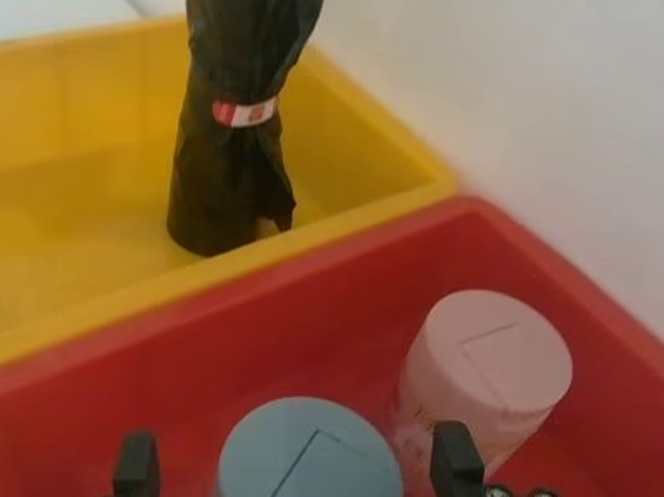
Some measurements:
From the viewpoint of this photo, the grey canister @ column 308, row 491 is 16.2 cm away.
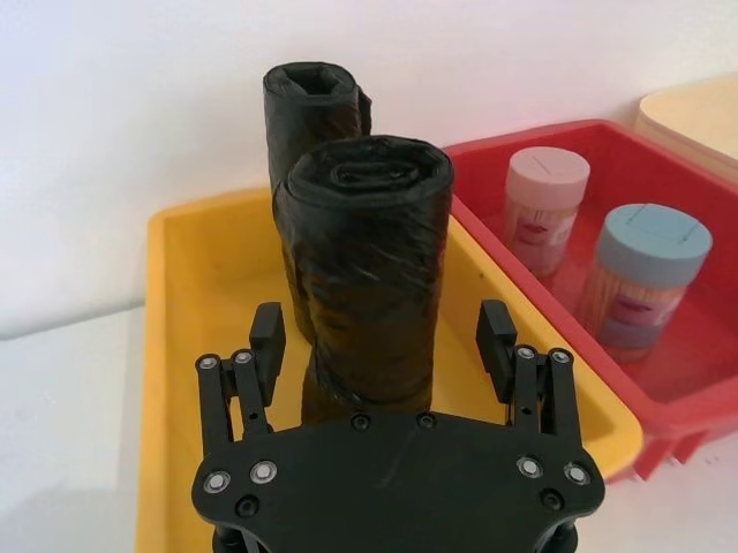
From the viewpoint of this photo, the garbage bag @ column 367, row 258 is 12.8 cm away.
